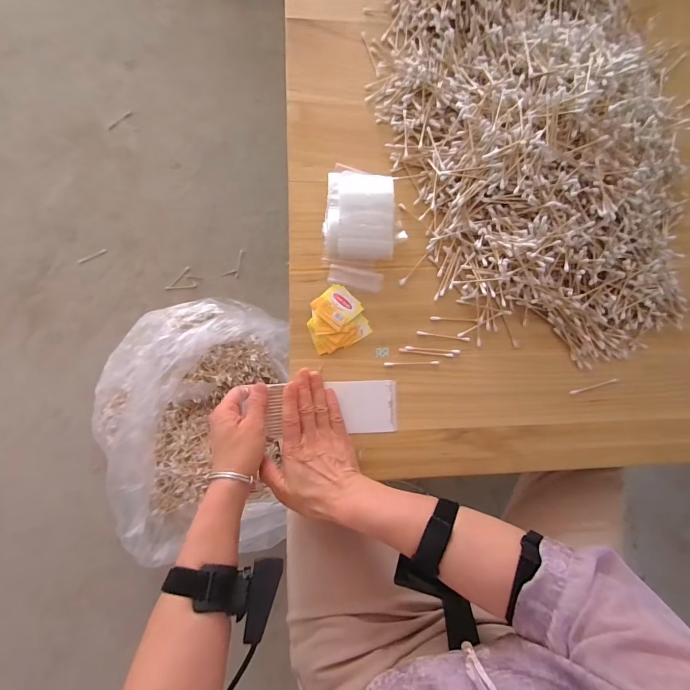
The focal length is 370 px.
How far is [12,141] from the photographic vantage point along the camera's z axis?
3.231 feet

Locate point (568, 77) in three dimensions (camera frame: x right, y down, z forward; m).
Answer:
(0.266, -0.315, 0.431)

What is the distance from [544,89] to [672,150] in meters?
0.18

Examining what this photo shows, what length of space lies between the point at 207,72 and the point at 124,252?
0.52m

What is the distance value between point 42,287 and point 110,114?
461 millimetres

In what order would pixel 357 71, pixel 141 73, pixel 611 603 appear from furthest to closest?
pixel 141 73, pixel 357 71, pixel 611 603

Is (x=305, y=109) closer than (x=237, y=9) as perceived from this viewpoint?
Yes

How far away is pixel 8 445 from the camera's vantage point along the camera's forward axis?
905 millimetres

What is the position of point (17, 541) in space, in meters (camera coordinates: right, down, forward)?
(-0.734, 0.446, 0.881)

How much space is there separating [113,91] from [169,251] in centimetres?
44.3

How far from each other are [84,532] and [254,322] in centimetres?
65.3

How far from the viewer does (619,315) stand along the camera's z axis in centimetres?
42.3

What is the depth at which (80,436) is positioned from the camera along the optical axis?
92.3cm

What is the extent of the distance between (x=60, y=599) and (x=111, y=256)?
2.614 ft

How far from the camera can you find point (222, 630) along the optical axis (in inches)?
12.74

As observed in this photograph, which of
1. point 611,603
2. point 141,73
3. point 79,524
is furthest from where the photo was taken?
point 141,73

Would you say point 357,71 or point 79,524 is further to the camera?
point 79,524

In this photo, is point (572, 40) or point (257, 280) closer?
point (572, 40)

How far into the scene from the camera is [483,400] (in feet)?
1.45

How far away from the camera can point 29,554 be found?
88.3 cm

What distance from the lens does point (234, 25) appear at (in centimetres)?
101.4

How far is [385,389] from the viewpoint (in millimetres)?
438

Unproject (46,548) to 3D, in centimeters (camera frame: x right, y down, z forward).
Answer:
(-68.1, 47.1, 89.1)
